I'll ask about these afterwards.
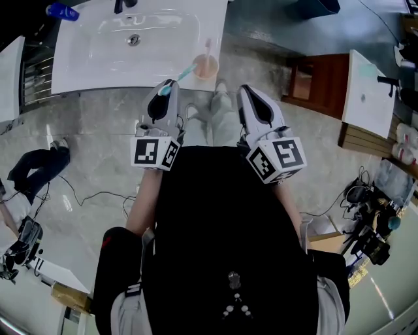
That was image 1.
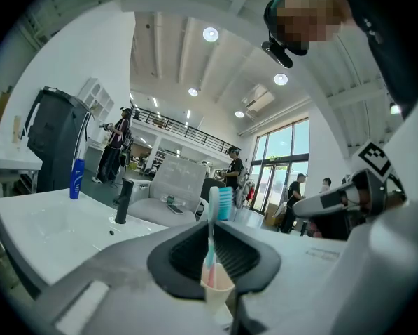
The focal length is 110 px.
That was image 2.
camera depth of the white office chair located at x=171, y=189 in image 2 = 3.0 feet
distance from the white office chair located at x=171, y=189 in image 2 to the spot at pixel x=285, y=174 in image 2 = 14.7 feet
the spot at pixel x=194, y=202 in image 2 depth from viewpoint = 3.0 feet
